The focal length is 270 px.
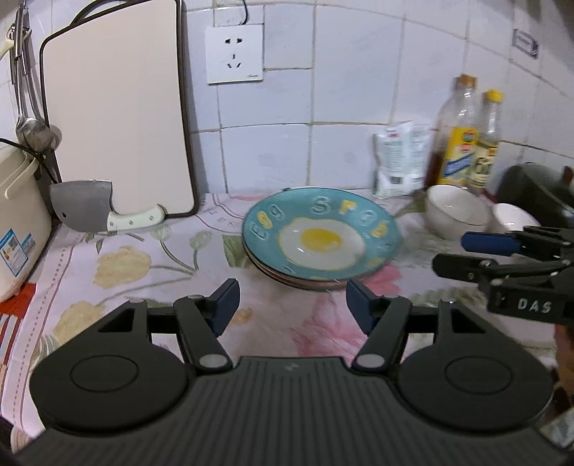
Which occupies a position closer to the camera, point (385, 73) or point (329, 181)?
point (385, 73)

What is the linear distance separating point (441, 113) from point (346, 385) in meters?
0.533

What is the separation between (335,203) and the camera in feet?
1.352

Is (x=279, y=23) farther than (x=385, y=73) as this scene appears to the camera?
No

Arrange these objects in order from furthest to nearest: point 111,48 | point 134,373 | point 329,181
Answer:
point 329,181 > point 111,48 > point 134,373

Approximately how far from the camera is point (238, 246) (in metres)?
0.378

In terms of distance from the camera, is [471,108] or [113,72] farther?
[471,108]

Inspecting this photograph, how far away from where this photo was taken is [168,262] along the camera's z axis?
0.347 meters

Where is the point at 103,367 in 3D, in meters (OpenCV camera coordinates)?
(-0.047, 0.037, 0.048)

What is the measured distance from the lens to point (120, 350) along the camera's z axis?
0.184 ft

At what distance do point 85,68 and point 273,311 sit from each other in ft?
1.497

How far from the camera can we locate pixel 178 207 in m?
0.418

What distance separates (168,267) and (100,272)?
11.6 cm

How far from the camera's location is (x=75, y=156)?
34.0 cm

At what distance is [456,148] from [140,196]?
0.569 metres

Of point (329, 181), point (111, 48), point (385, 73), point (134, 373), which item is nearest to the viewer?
point (134, 373)

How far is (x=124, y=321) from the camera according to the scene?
7.9 centimetres

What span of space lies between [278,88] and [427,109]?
0.285 metres

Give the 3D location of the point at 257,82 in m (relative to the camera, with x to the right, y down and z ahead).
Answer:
(-0.050, -0.216, 0.374)

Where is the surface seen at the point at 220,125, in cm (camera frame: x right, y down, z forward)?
(-11.3, -15.9, 40.9)

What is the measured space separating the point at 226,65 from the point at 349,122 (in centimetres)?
22.7

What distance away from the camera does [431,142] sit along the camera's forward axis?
471mm

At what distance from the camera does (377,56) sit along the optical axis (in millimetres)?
363
